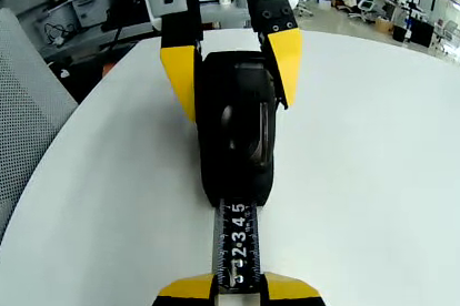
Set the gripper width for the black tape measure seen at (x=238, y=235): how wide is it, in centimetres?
2.4 centimetres
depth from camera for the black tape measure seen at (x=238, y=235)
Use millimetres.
131 millimetres
